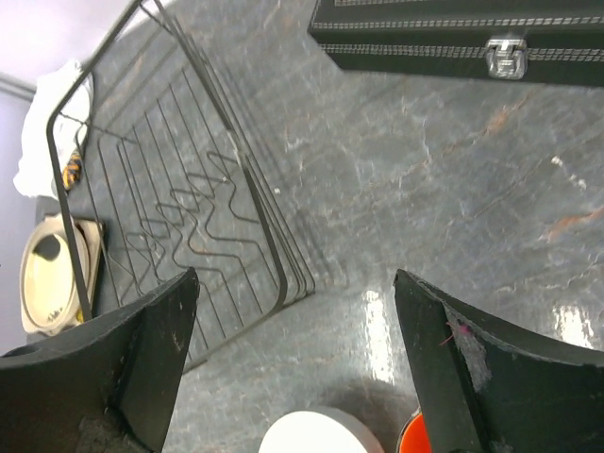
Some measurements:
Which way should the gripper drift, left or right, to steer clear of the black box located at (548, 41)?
left

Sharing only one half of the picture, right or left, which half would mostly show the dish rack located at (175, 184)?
left

